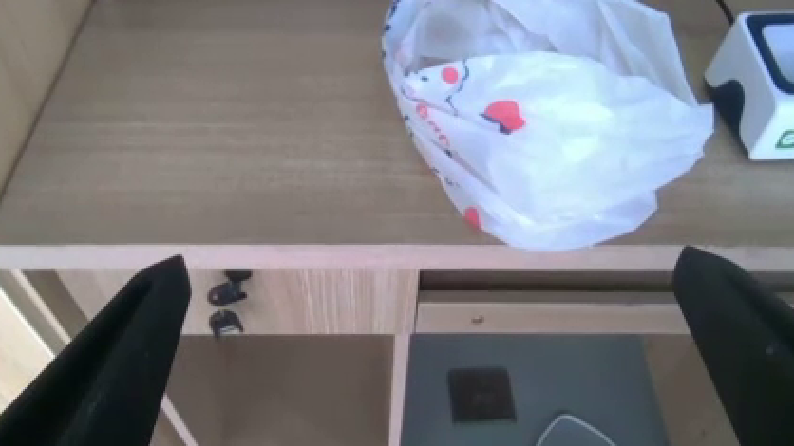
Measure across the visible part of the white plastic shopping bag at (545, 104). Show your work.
True span: about 23.9 cm
Opposite edges: (386, 25), (680, 172)
Apparent span = sqrt((680 - 386)^2 + (172 - 25)^2) = 329 px
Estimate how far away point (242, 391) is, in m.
0.985
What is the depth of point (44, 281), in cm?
52.0
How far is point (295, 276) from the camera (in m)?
0.492
